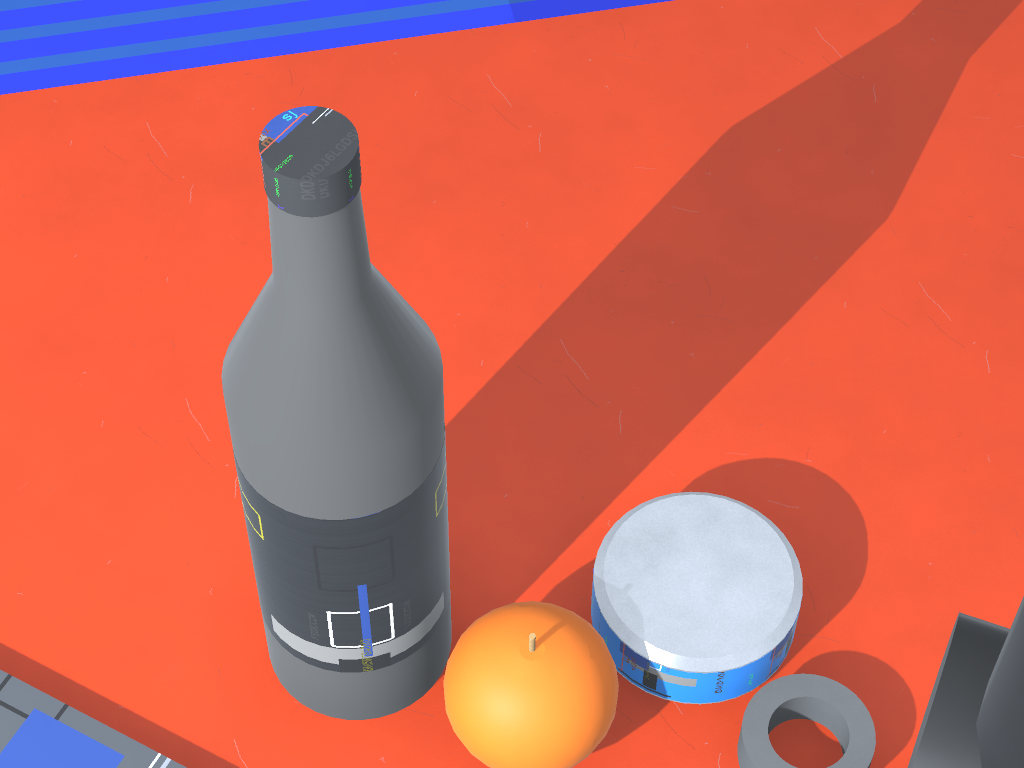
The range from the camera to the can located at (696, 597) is 85 centimetres.
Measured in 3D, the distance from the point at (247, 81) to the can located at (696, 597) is 38 centimetres.
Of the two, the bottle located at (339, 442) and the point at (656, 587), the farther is the point at (656, 587).
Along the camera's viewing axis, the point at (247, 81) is 107 centimetres out.
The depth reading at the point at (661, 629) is 84 centimetres.
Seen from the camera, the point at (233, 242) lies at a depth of 101 centimetres.
